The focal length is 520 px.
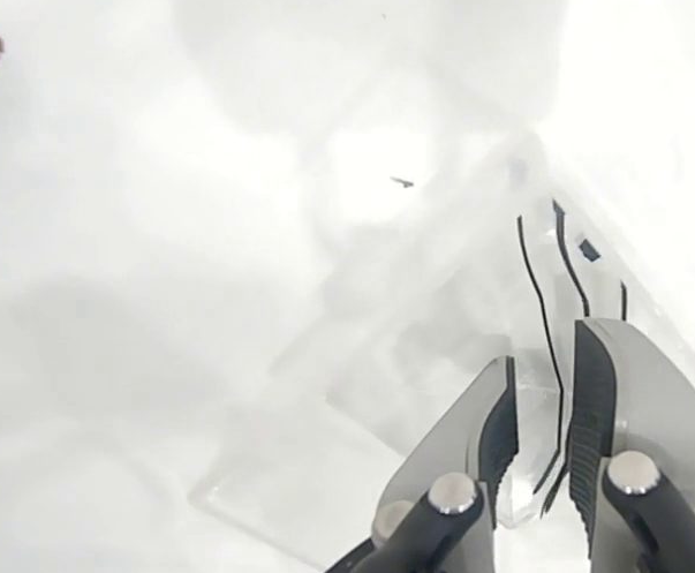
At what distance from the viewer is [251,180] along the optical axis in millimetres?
129

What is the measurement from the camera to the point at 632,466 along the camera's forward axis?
6.9 centimetres

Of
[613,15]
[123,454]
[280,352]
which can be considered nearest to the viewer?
[613,15]

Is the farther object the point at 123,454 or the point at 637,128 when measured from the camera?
the point at 123,454

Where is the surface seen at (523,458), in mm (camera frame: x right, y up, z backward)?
(52, -52, -145)

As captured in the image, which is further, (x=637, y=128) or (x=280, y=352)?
(x=280, y=352)

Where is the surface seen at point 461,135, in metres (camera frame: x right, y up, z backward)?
(0.024, 0.032, -0.111)

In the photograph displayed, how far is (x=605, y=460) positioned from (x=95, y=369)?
135 millimetres

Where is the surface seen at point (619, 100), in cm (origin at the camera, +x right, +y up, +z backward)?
(5.4, 3.9, -9.8)

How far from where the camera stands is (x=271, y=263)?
13.7 centimetres

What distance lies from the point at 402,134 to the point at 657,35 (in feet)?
0.178

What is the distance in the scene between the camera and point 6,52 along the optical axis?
0.430 feet

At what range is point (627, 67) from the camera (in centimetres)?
9.5

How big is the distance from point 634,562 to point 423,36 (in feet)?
0.330

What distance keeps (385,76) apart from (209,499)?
0.457ft

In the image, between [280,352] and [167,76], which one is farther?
[280,352]

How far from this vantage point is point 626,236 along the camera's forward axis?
108 millimetres

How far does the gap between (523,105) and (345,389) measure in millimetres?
87

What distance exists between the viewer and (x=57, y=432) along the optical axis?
0.587 feet

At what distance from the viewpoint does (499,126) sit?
10.8 cm

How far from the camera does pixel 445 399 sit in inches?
5.58

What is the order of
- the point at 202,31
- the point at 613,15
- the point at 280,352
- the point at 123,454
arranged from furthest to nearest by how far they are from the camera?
1. the point at 123,454
2. the point at 280,352
3. the point at 202,31
4. the point at 613,15
